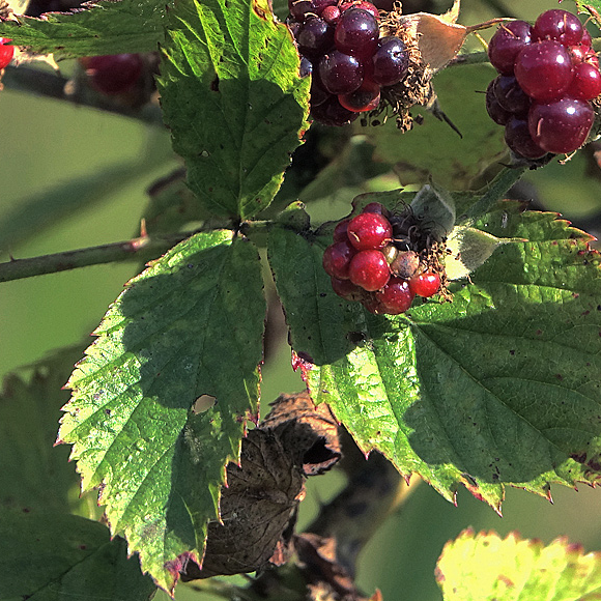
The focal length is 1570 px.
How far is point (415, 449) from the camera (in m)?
0.177
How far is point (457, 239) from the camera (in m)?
0.172
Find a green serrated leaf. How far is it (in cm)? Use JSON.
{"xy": [160, 395], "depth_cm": 17.5}
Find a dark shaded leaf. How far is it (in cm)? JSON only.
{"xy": [231, 90], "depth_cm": 18.0}
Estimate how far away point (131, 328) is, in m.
0.178
